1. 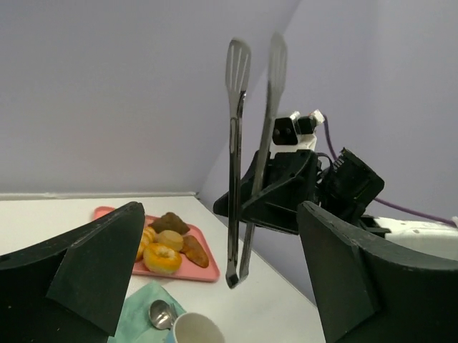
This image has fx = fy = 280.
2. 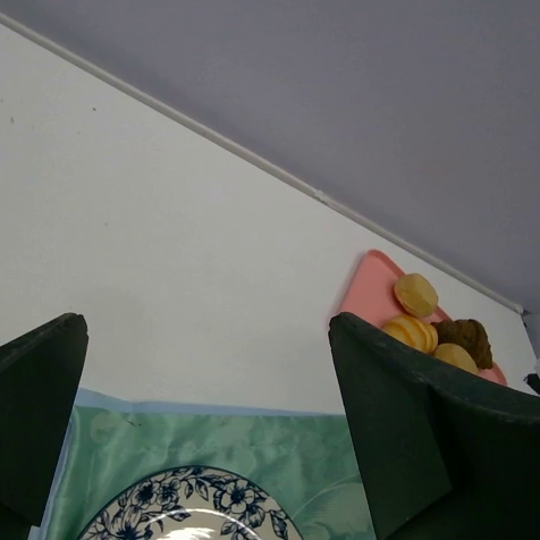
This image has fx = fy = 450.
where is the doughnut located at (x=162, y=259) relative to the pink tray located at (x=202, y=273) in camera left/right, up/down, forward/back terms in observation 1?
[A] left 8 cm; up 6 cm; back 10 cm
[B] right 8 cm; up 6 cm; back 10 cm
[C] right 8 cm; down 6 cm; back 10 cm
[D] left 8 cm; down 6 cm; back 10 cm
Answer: A
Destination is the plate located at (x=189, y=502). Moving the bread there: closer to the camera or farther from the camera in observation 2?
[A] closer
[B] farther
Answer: A
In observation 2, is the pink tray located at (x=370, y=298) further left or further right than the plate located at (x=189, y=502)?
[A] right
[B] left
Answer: A
